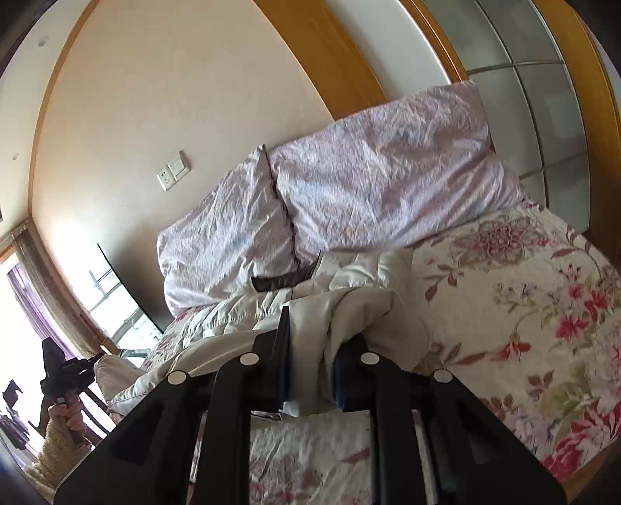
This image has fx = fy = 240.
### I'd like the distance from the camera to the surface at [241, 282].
65.6 cm

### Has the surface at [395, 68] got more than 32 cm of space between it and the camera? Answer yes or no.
yes

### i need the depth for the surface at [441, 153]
42.3 cm

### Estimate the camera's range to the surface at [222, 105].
61.1 cm

